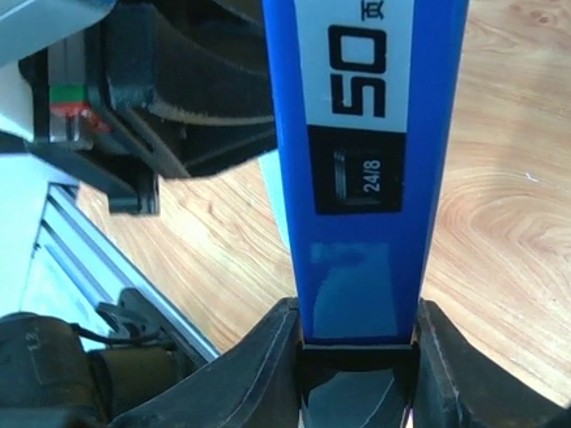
Weighing the point at (x=16, y=354) against the point at (x=332, y=251) for camera distance, the nearer is the point at (x=332, y=251).
Weighing the point at (x=306, y=5) against the point at (x=382, y=259) for camera distance, the nearer is the point at (x=306, y=5).
Weighing the point at (x=126, y=243) against the point at (x=570, y=95) for camera distance, the nearer is the point at (x=570, y=95).
